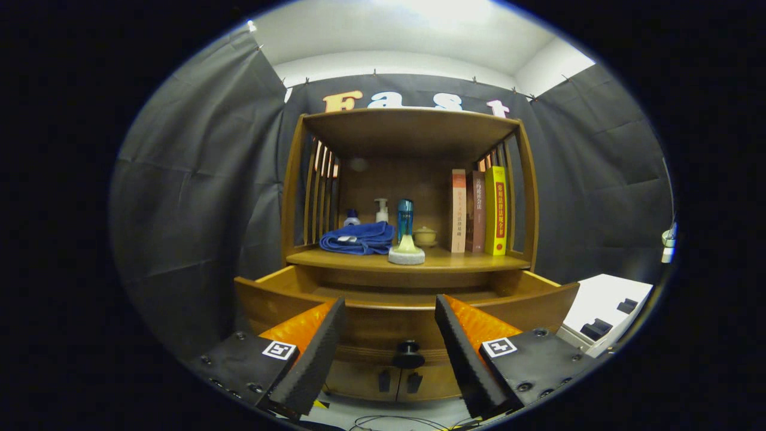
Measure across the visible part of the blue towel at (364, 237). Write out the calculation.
Actual size ≈ 20.0 cm
Endpoints: (320, 239), (392, 237)
Apparent size = √((392 − 320)² + (239 − 237)²) = 72 px
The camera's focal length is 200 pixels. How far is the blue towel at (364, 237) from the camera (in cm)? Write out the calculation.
Distance = focal length × actual size ÷ apparent size = 200 × 20.0 ÷ 72 = 55.6 cm
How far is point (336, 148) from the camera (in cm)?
65.3
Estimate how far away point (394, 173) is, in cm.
76.7
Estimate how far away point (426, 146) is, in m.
0.627
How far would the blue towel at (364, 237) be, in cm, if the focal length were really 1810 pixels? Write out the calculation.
Distance = focal length × actual size ÷ apparent size = 1810 × 20.0 ÷ 72 = 502.8 cm
